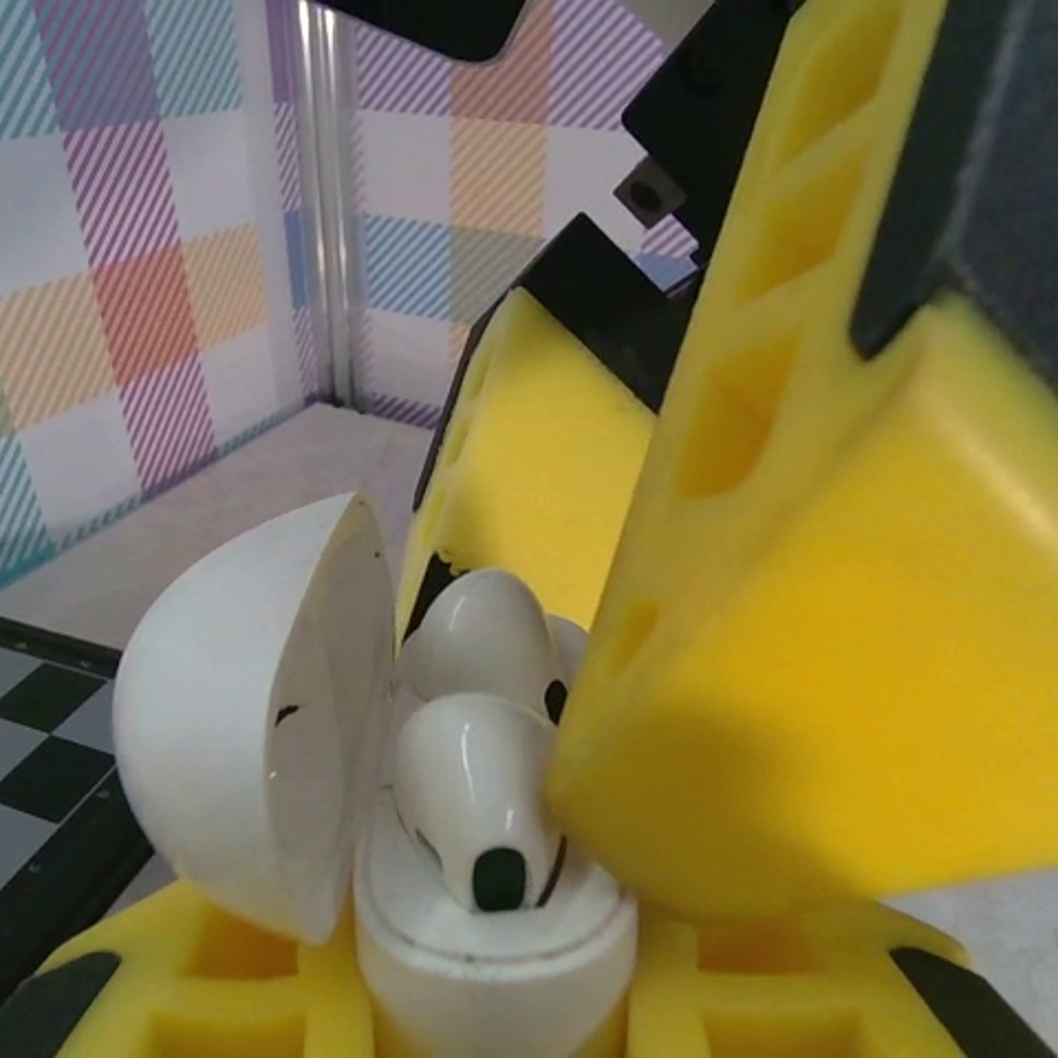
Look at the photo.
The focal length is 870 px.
Width-wise, the proud earbud at [474, 750] comes in at 1.0 centimetres.
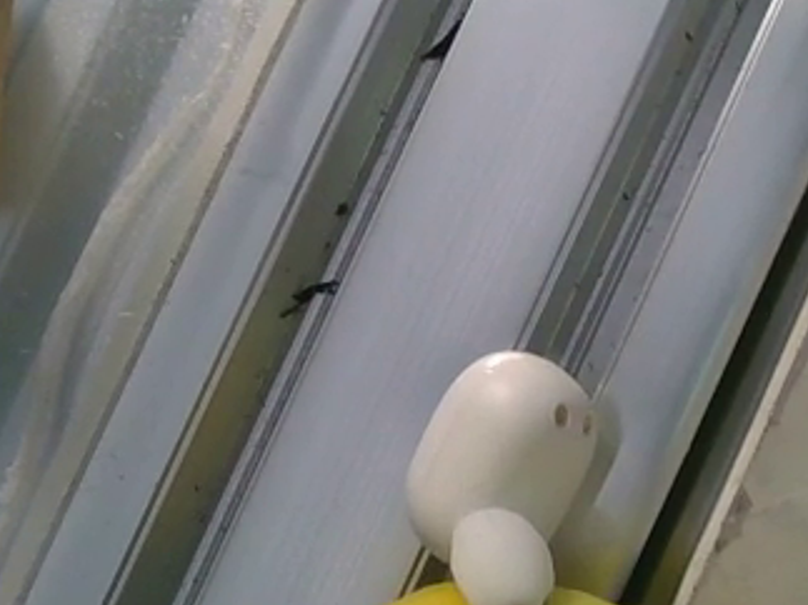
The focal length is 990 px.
Width-wise, the small white stemmed earbud at [506, 448] comes in at 1.5 centimetres.
